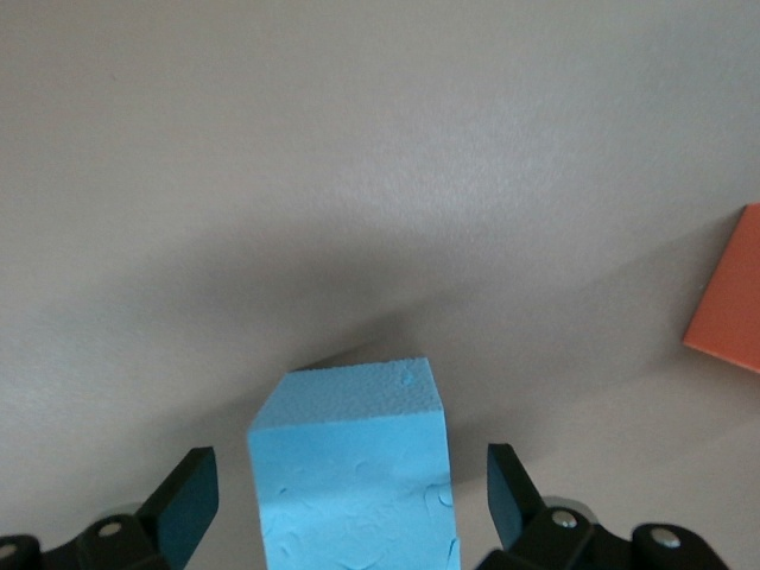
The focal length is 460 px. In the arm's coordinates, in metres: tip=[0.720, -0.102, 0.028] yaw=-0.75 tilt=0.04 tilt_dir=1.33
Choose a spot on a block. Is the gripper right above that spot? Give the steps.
Block: at (347, 442)
Where the gripper would land: (352, 454)
Error right in the picture ~ 0.000 m
Error up in the picture ~ 0.015 m
Picture right, in the arm's axes = (cos(yaw), sin(yaw)) = (cos(-0.75), sin(-0.75)) = (0.732, -0.682)
Picture up, in the arm's axes = (-sin(yaw), cos(yaw)) = (0.682, 0.732)
Move = error right * picture right + error up * picture up = 0.000 * (0.732, -0.682) + 0.015 * (0.682, 0.732) = (0.010, 0.011) m
Target = tip + move = (0.720, -0.102) + (0.010, 0.011) = (0.730, -0.091) m
Length of the move = sqrt(0.010**2 + 0.011**2) = 0.015 m
Lined up (within 0.02 m)? 0.015 < 0.02, so yes
